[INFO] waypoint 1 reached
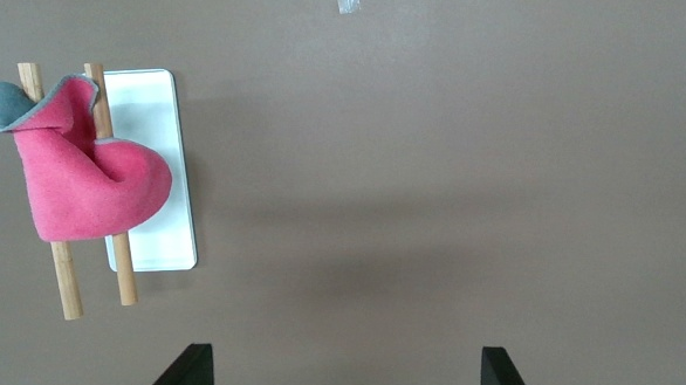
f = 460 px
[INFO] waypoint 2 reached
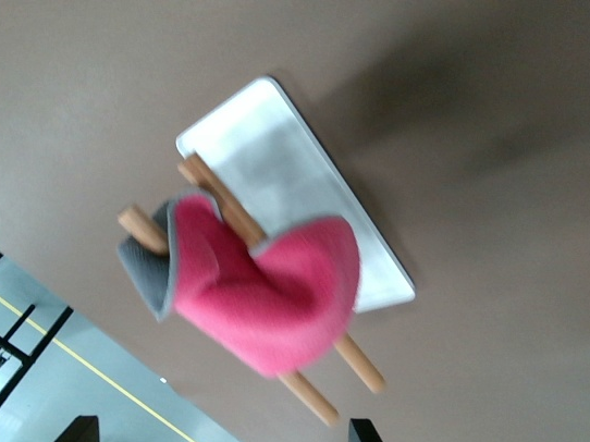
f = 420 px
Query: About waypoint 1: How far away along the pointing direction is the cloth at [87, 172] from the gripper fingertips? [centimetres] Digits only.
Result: 23.9
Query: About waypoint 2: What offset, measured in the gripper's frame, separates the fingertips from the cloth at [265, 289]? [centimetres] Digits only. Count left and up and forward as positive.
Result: [-1.8, 3.9, 10.5]
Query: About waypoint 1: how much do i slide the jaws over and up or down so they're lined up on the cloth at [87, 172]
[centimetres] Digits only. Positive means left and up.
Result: [24.8, 5.1]
